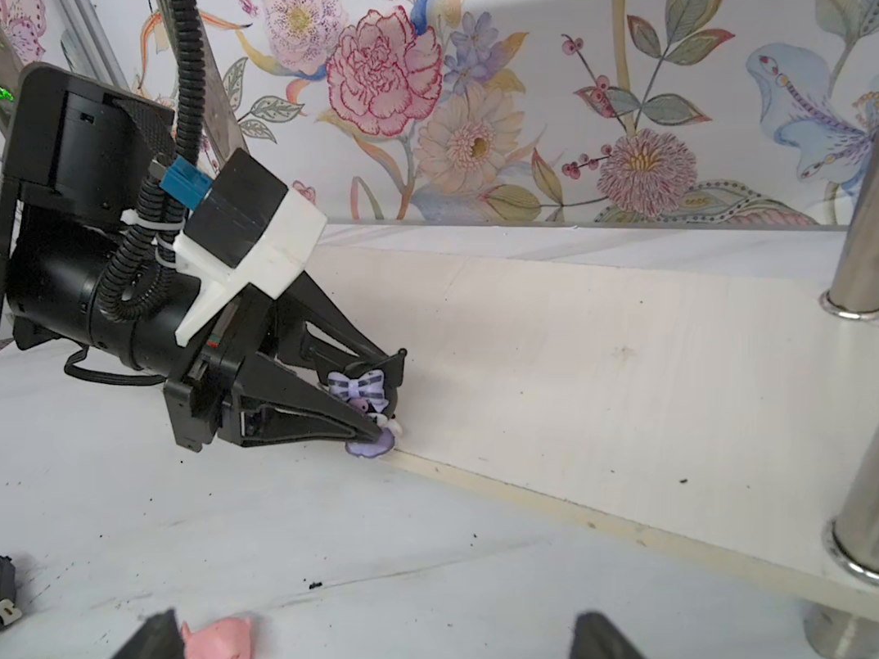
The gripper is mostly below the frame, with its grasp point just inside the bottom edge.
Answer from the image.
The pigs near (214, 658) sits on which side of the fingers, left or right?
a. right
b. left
b
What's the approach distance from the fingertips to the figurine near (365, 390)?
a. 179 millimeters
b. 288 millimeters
a
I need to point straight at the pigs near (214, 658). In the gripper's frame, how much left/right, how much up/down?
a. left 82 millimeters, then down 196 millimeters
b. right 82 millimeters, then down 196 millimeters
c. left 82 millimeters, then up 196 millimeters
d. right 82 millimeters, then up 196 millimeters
a
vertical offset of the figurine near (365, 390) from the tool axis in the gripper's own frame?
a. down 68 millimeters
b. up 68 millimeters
a
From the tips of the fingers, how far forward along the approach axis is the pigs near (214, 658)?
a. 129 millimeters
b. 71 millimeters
a
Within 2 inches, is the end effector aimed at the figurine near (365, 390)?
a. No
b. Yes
a
